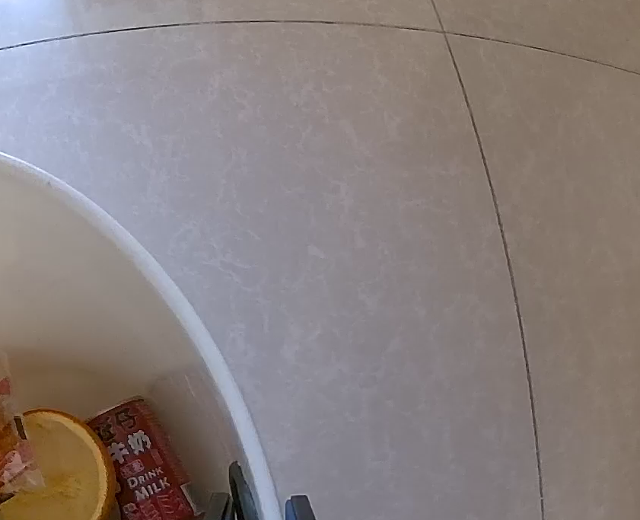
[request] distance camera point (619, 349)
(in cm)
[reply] 40.6
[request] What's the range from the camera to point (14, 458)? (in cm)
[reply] 24.1
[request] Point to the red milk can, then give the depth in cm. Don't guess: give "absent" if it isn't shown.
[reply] (147, 474), 26.8 cm
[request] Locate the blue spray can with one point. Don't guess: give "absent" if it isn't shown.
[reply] absent
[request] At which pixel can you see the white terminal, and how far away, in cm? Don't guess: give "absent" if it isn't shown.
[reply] absent
